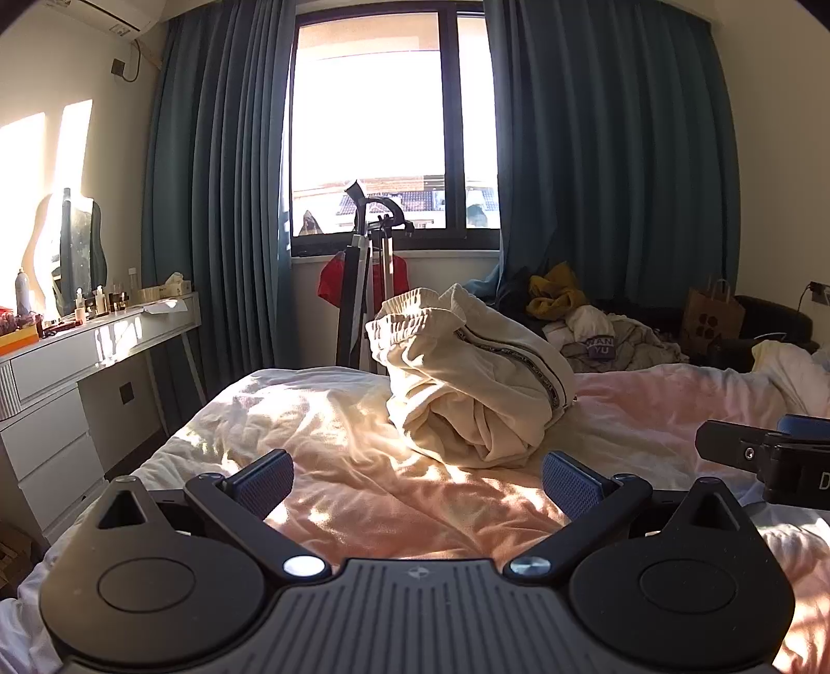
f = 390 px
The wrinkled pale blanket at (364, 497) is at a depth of 41.5 centimeters.
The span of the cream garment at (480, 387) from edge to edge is 28.6 centimeters.
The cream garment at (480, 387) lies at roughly 45.2 centimeters from the camera.
